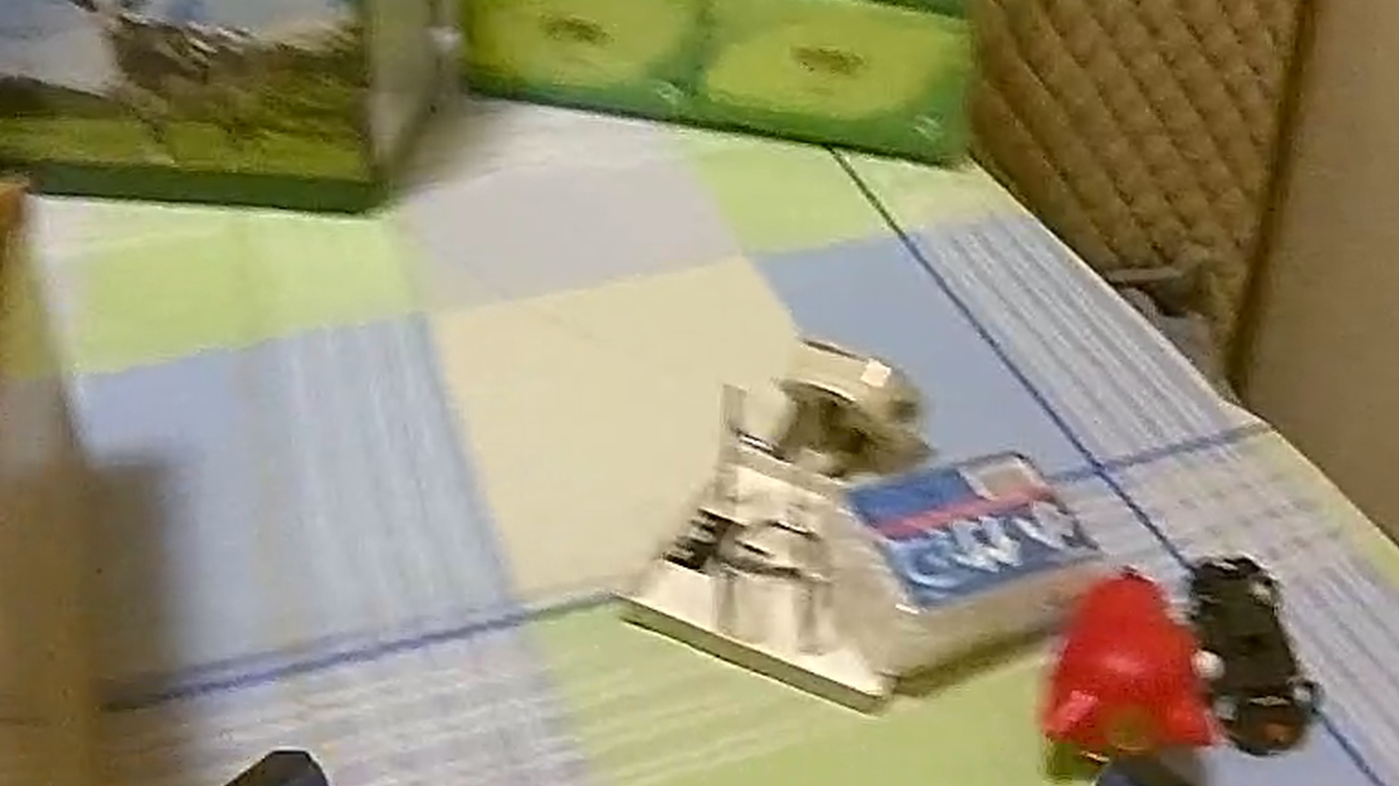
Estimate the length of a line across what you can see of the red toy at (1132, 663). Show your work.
True size: about 4.3 cm
Edges: (1052, 675), (1198, 654)
Size in the image = sqrt((1198 - 1052)^2 + (675 - 654)^2) = 148 px
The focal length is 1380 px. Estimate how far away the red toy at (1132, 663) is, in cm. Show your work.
Distance = focal length * true size / size in the image = 1380 * 4.3 / 148 = 40.1 cm
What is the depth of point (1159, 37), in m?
0.897
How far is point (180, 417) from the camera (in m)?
0.492
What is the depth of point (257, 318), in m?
0.545
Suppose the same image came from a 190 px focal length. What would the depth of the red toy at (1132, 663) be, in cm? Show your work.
Distance = focal length * true size / size in the image = 190 * 4.3 / 148 = 5.5 cm
